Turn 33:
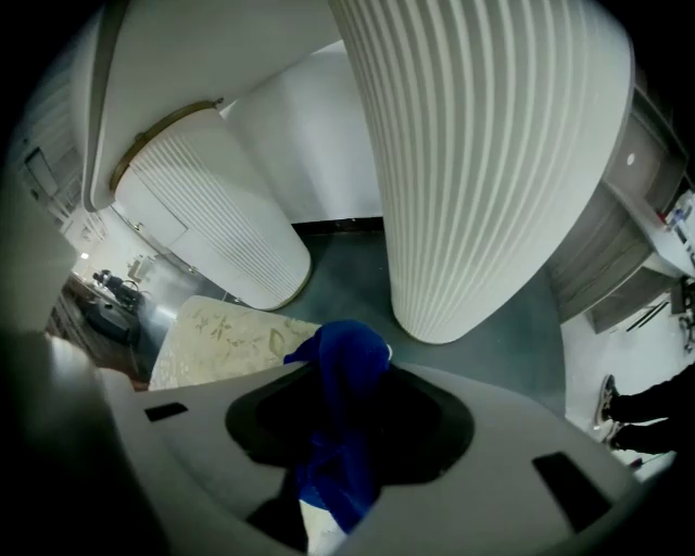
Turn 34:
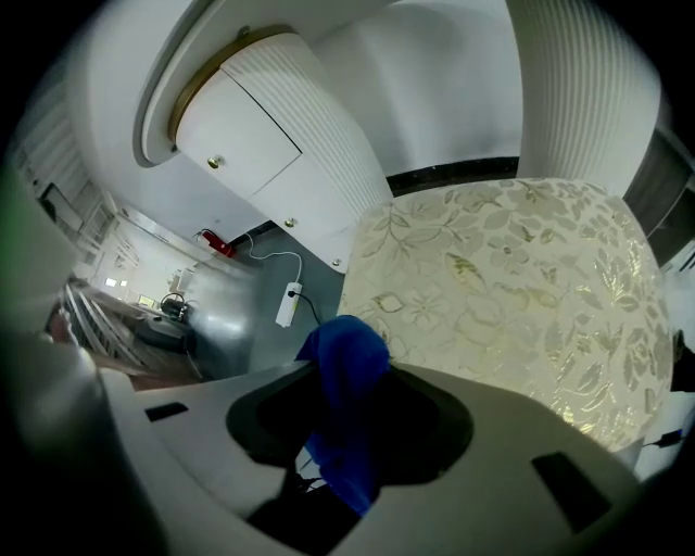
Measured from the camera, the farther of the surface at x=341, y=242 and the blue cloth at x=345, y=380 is the surface at x=341, y=242.
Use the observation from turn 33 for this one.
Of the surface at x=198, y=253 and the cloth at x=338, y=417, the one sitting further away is the surface at x=198, y=253.
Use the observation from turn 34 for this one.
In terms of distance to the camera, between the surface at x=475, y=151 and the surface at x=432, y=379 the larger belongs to the surface at x=475, y=151.
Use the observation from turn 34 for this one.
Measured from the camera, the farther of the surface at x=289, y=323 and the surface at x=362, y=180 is the surface at x=289, y=323.
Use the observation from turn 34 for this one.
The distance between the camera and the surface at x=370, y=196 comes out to 42.5 centimetres.
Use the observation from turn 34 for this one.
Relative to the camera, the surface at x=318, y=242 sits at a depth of 49.9 centimetres.
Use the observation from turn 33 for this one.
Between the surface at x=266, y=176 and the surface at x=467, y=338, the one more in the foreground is the surface at x=467, y=338.
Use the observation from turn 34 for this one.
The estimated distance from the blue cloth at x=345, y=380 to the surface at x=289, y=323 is 76.6 centimetres.
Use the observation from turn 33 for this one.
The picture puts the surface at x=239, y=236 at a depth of 42.2 centimetres.
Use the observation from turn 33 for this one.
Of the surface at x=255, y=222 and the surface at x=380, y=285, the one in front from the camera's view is the surface at x=255, y=222.
